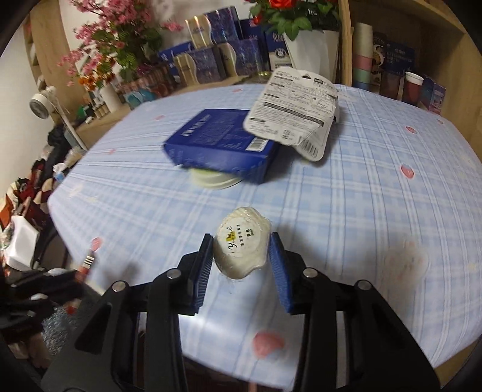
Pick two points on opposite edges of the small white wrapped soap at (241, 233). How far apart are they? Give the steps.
Physical size ≈ 5.0 cm
Endpoints: (236, 279), (245, 206)
Size in the image = √((245 - 236)² + (279 - 206)²) = 74 px
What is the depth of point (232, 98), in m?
0.42
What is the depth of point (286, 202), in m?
0.20
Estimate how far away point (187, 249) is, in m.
0.18
